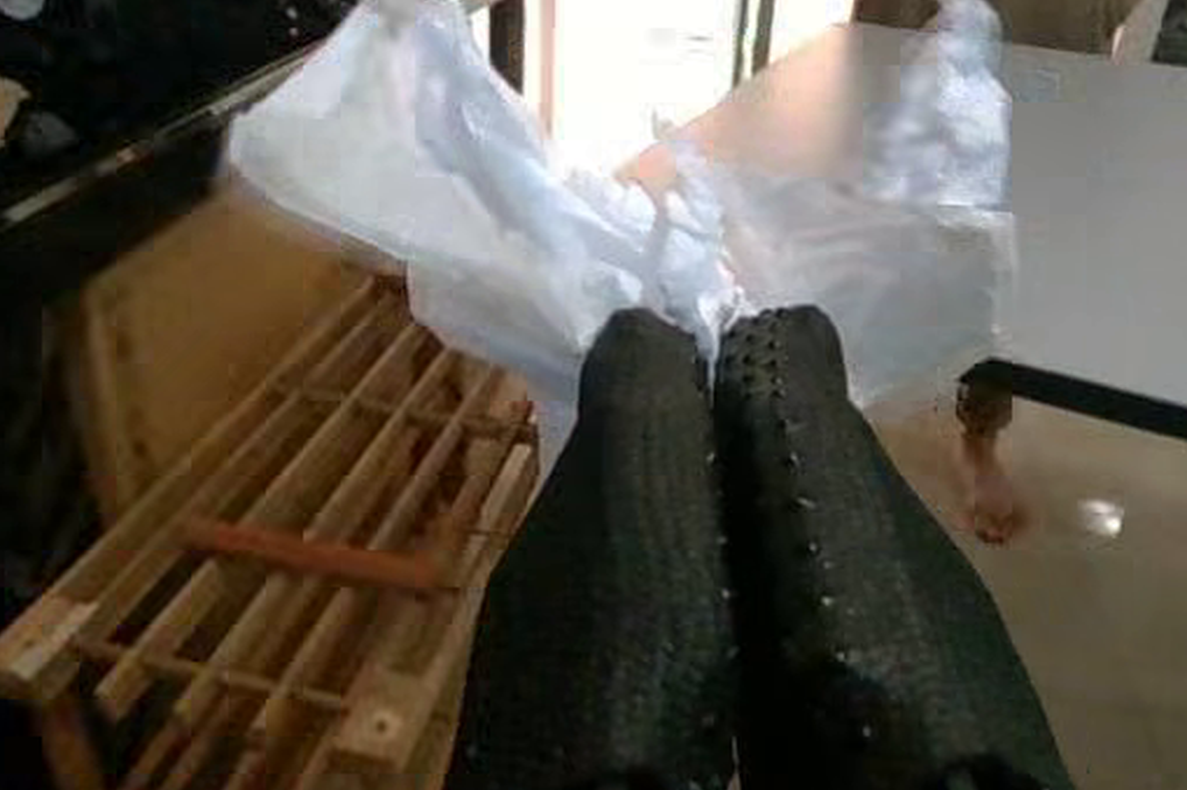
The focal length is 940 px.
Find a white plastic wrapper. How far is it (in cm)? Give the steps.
Pixel: (392, 143)
Edges: (310, 223), (1007, 229)
Size in pixels = √((1007 − 310)² + (229 − 223)²) = 697 px
Actual size ≈ 8.7 cm
Depth = focal length × actual size ÷ size in pixels = 940 × 8.7 ÷ 697 = 11.7 cm
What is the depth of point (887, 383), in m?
0.121
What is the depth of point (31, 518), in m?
0.537
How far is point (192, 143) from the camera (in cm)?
65.3
